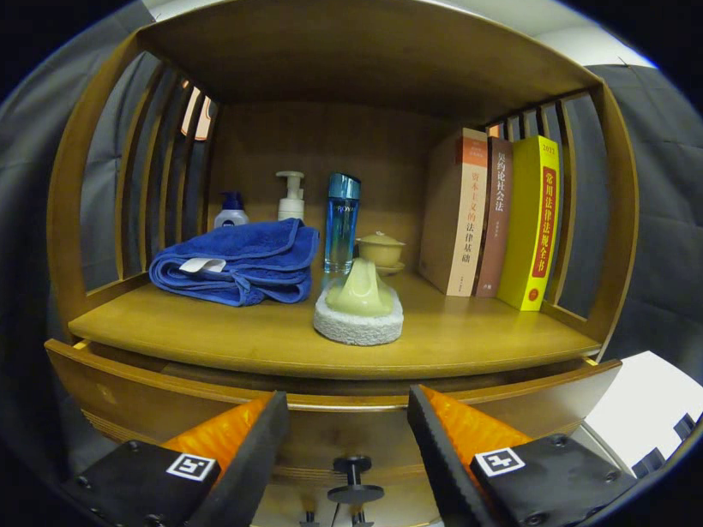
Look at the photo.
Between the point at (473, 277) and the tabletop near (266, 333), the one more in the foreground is the tabletop near (266, 333).
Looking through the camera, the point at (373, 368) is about 7.1 inches away.
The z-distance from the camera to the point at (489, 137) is 13.7 inches.
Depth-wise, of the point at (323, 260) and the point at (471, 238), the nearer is the point at (471, 238).
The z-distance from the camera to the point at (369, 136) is 19.3 inches.
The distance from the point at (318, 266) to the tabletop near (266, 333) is 11.4 inches.
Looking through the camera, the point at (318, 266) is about 19.6 inches away.
